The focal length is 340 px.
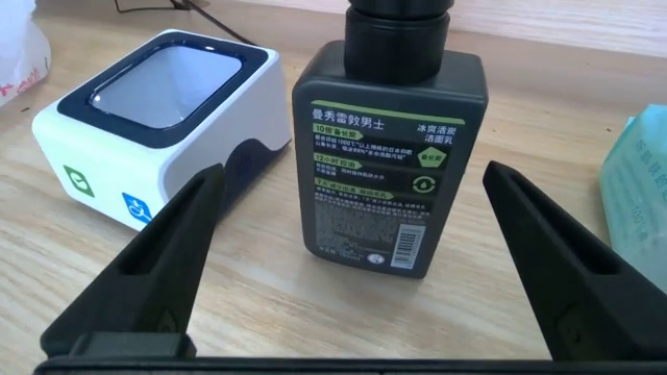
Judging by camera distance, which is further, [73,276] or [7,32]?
[7,32]

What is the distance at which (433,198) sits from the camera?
11.9cm

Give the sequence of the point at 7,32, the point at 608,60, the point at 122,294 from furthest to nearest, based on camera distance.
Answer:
the point at 608,60 → the point at 7,32 → the point at 122,294

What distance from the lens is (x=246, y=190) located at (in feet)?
0.691

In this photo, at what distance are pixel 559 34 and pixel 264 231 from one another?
0.387m

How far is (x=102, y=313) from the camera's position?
0.219 ft

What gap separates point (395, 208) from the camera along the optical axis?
5.01 inches

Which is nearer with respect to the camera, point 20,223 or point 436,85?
point 436,85

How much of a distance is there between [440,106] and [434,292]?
4.05 inches

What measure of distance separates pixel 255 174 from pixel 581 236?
0.164 metres

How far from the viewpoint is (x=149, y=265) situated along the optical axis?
0.084 metres

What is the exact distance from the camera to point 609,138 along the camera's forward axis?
0.254 metres

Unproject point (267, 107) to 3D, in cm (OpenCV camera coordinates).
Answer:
(-3.7, -4.7, 19.5)

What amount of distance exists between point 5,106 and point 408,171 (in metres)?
0.357

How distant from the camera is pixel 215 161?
0.554ft

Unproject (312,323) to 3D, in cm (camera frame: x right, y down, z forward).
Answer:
(-0.9, 6.2, 15.6)

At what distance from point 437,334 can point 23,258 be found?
0.720ft

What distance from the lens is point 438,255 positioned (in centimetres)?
18.0

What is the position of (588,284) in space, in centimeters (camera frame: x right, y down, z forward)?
(5.5, 2.1, 7.2)

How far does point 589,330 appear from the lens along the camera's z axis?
0.071 meters

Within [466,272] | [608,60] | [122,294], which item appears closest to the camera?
[122,294]

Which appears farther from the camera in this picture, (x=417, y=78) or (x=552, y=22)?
(x=552, y=22)
